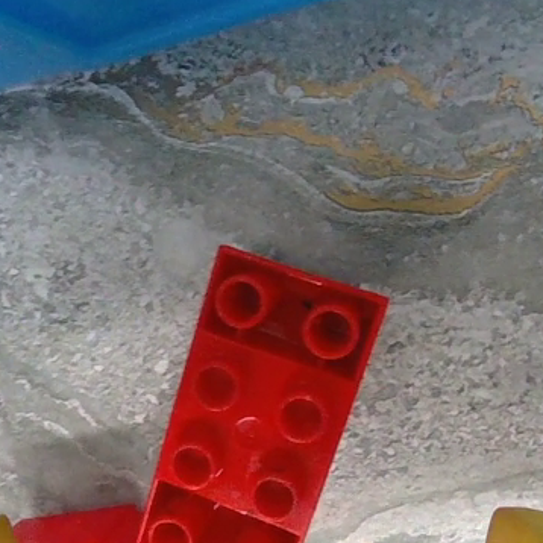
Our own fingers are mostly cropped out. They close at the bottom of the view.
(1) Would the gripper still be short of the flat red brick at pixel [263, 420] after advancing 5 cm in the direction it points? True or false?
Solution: false
